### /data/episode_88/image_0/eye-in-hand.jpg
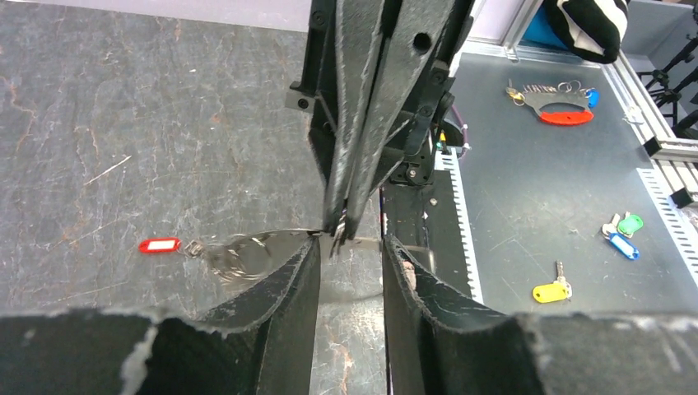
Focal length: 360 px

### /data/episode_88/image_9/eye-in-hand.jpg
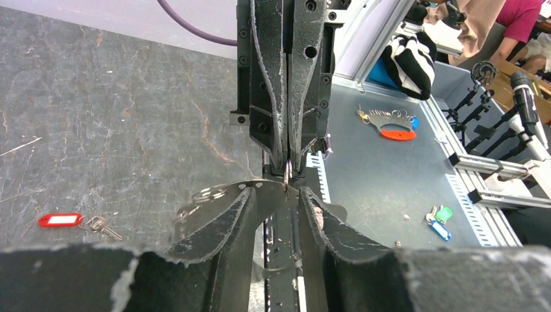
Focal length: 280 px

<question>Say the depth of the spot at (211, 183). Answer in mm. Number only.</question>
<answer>489</answer>
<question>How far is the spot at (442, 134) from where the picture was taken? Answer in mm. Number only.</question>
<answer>814</answer>
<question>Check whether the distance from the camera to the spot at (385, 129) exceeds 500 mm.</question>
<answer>yes</answer>
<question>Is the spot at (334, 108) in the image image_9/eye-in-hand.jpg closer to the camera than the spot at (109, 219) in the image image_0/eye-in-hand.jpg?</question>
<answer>no</answer>
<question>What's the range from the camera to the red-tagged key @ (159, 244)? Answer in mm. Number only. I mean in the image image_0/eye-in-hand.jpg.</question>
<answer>446</answer>
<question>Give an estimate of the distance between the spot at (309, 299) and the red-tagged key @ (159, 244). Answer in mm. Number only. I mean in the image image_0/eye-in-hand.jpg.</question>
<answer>408</answer>
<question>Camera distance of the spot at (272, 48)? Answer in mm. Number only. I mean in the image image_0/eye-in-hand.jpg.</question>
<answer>682</answer>
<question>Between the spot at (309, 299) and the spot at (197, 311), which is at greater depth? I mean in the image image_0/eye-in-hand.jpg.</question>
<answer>spot at (197, 311)</answer>
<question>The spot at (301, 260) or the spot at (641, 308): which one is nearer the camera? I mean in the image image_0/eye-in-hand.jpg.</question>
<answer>spot at (301, 260)</answer>
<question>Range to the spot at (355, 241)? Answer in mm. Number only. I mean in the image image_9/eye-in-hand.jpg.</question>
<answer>79</answer>
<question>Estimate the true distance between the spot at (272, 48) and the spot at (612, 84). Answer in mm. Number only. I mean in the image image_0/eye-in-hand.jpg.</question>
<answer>722</answer>
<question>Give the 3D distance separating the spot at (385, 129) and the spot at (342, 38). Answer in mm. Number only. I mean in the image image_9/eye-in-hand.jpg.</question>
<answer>264</answer>
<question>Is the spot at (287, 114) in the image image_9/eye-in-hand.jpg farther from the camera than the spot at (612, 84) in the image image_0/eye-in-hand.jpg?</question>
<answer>no</answer>
